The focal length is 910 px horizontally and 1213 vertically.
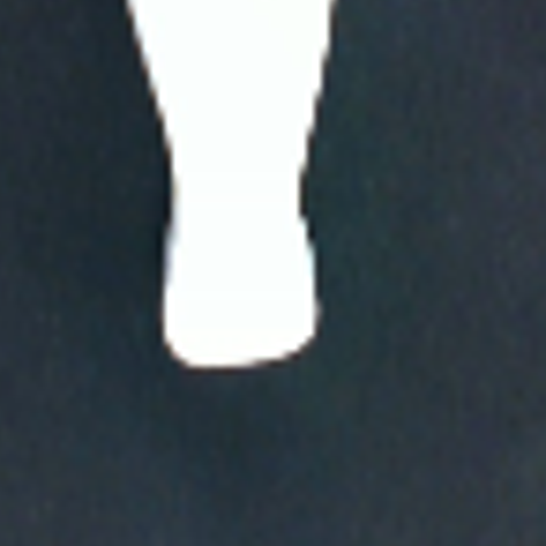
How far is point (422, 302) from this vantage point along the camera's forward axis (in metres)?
0.153

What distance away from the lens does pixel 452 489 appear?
0.171 m

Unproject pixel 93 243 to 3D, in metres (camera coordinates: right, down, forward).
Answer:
(-0.029, -0.004, 0.144)

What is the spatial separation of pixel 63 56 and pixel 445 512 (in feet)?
0.308

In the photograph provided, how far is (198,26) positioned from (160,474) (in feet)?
0.226

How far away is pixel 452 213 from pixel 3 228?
71 millimetres

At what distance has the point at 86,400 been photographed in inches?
6.20

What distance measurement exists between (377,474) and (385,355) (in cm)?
2.0

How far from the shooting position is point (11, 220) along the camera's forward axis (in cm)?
14.2

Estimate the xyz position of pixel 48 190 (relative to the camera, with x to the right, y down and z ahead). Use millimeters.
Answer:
(-35, -10, 140)

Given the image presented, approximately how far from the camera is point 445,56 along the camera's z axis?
0.443 ft

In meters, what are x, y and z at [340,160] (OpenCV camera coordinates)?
(0.010, -0.013, 0.141)

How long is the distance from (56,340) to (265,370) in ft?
0.117

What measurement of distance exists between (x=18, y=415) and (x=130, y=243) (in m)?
0.034

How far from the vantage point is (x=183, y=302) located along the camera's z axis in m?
0.139

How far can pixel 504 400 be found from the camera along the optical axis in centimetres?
16.3

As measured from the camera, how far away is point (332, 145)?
0.459 feet

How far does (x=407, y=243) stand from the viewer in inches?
5.84
